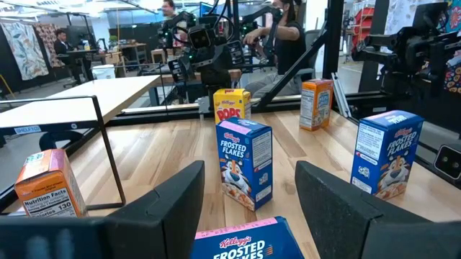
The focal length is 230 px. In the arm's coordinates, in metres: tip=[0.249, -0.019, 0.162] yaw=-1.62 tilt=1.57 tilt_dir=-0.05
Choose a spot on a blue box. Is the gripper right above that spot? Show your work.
Blue box: at (261, 239)
Where the gripper would land: below the picture
Offset right in the picture ≈ 0.002 m
Offset up in the picture ≈ 0.011 m
Picture right, in the arm's axes = (cos(yaw), sin(yaw)) = (cos(-1.62), sin(-1.62)) = (-0.049, -0.999)
Picture up, in the arm's axes = (-sin(yaw), cos(yaw)) = (0.999, -0.049)
Move = offset right × picture right + offset up × picture up = 0.002 × (-0.049, -0.999) + 0.011 × (0.999, -0.049) = (0.011, -0.003) m
Target = tip + move = (0.249, -0.019) + (0.011, -0.003) = (0.260, -0.022) m
Length of the move = √(0.011² + (-0.003)²) = 0.011 m
Lined up (within 0.02 m)? 0.011 < 0.02, so yes
